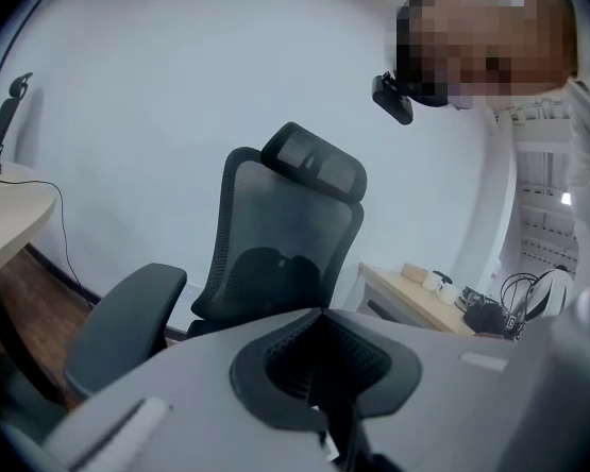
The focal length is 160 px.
the spot at (282,118) depth from viewpoint ... 51.2 cm
farther from viewpoint the spot at (321,277) vs the spot at (212,286) ... The spot at (321,277)
viewer distance to the spot at (283,114) ... 50.9 cm
d(the spot at (213,105), the spot at (212,286)) ... 65.2 cm
the spot at (213,105) distance from lens ... 48.8 cm
the spot at (271,122) depth value ... 51.4 cm
the spot at (169,206) range from camera ... 55.0 cm
